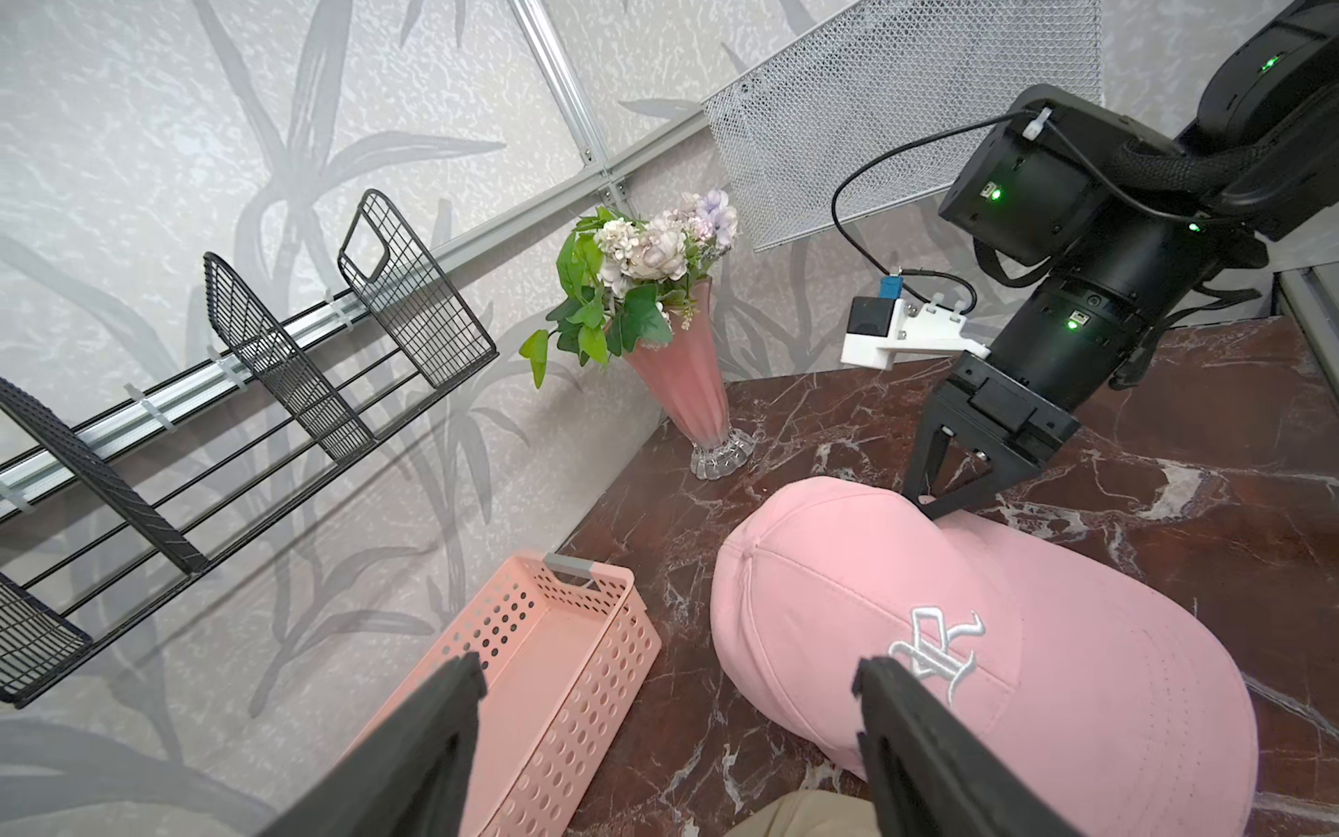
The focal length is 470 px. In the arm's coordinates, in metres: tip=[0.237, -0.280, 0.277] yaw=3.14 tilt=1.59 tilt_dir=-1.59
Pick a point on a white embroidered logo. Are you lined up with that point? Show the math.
White embroidered logo: at (932, 660)
Where the gripper would land if lowered straight down: below the picture
Gap right in the picture ≈ 0.065 m
Gap up in the picture ≈ 0.082 m
Picture right, in the arm's axes = (cos(yaw), sin(yaw)) = (cos(3.14), sin(3.14)) = (-1.000, 0.002)
Picture up, in the arm's axes = (-sin(yaw), cos(yaw)) = (-0.002, -1.000)
Move = gap right × picture right + gap up × picture up = 0.065 × (-1.000, 0.002) + 0.082 × (-0.002, -1.000) = (-0.065, -0.082) m
Goal = tip + move = (0.237, -0.280) + (-0.065, -0.082) = (0.172, -0.362) m
Distance to move = √((-0.065)² + (-0.082)²) = 0.105 m
Lined up (within 0.02 m)? 0.105 ≥ 0.02, so no
